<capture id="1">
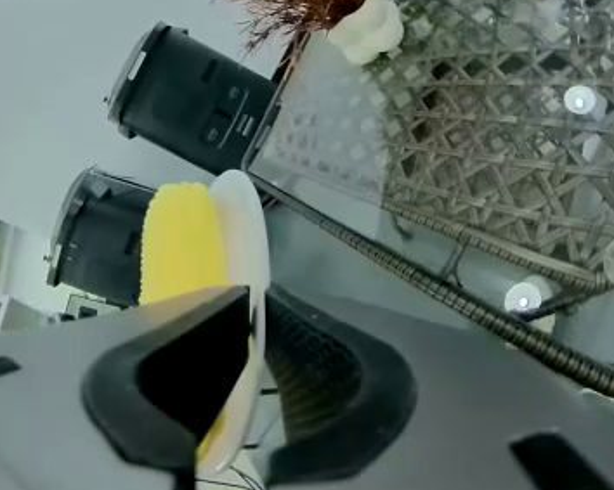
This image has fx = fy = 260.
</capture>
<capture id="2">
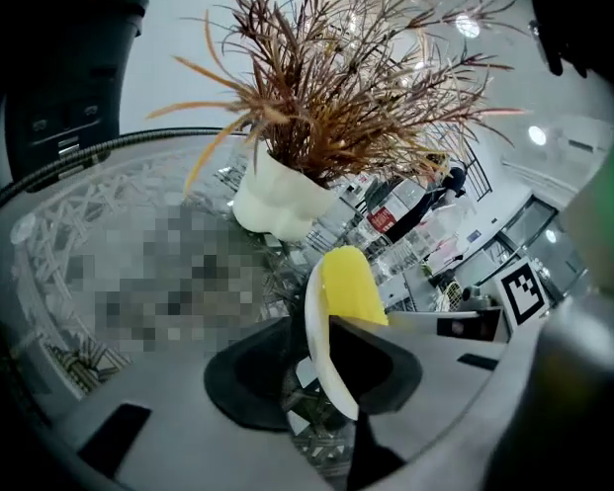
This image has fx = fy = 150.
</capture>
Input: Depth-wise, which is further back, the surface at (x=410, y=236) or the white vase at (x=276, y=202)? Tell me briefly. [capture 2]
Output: The surface at (x=410, y=236) is further away.
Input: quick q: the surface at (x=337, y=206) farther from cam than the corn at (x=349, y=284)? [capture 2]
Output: yep
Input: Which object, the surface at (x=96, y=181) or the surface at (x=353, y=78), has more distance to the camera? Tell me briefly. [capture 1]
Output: The surface at (x=96, y=181) is deeper.
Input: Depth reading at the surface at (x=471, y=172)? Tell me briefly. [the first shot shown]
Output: 22 centimetres or so.
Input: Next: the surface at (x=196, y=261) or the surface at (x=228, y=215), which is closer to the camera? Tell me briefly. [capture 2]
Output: The surface at (x=196, y=261) is nearer the lens.
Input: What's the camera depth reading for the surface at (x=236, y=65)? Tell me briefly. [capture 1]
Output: Maybe 103 centimetres.
